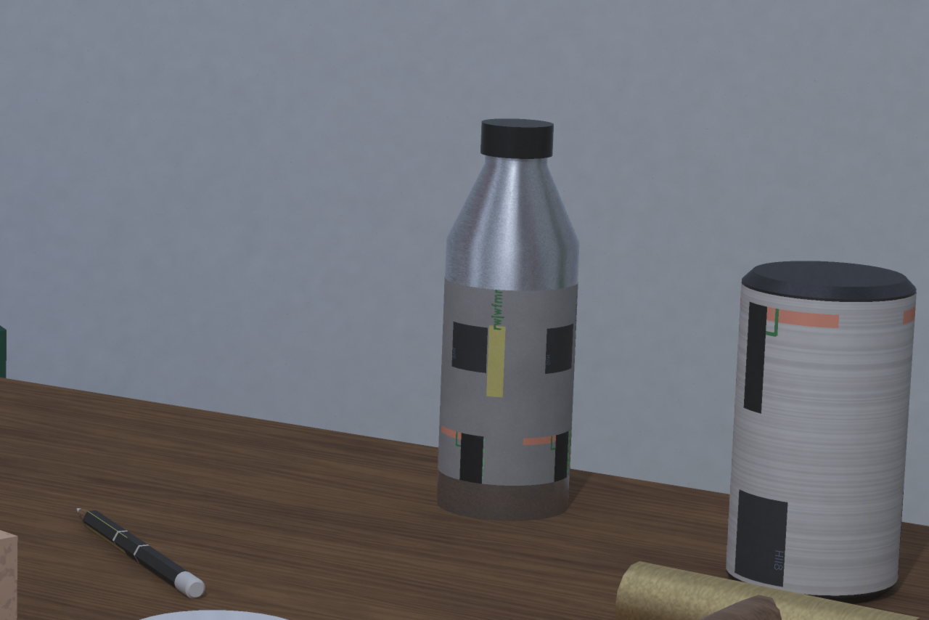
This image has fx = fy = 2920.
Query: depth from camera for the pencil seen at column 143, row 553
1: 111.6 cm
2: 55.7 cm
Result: 1
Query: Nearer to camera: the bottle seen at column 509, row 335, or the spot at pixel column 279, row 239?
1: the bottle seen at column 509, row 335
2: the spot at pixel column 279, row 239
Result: 1
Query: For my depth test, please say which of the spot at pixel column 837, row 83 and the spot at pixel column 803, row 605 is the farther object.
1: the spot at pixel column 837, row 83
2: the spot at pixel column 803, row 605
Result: 1
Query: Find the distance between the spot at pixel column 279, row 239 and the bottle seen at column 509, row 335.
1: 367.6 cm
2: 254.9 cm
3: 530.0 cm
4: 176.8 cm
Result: 2
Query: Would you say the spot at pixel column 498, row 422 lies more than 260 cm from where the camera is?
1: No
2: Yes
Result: 1
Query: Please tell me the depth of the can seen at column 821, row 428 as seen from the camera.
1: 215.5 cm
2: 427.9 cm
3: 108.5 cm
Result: 3
